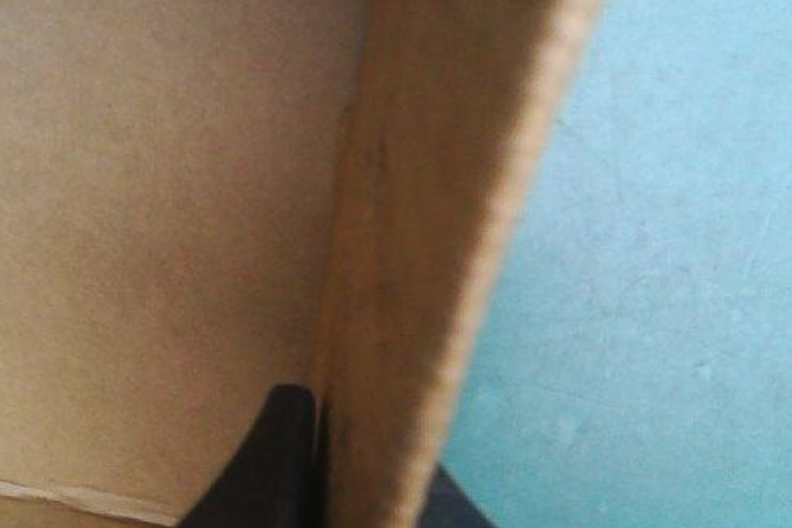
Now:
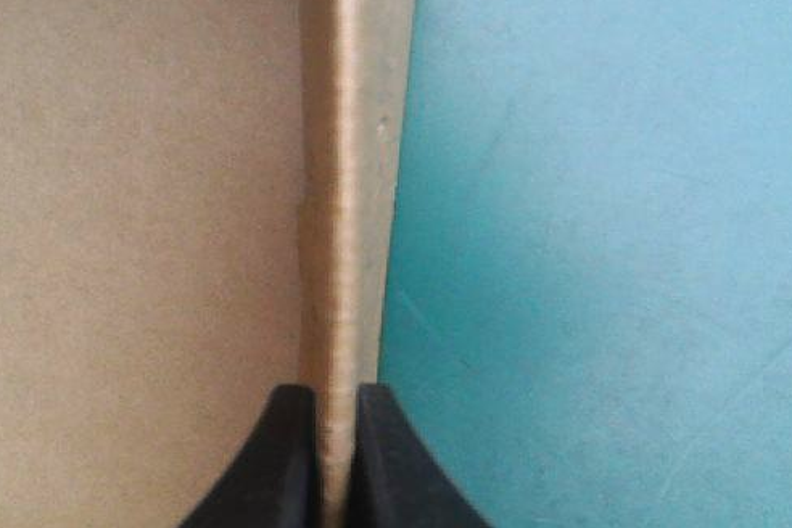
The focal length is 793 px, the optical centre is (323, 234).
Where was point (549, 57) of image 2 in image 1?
out of view
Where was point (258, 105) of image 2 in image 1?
out of view
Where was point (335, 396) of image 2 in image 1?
moved
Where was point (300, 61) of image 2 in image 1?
out of view
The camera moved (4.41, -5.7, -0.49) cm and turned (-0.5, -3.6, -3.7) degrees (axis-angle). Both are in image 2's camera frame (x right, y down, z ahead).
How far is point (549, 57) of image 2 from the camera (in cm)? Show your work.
Same point in image 1: out of view, so can't triangulate
Estimated depth ≈ 19.1 cm
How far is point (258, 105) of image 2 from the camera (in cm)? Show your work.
Same point in image 1: out of view, so can't triangulate
Estimated depth ≈ 19.6 cm
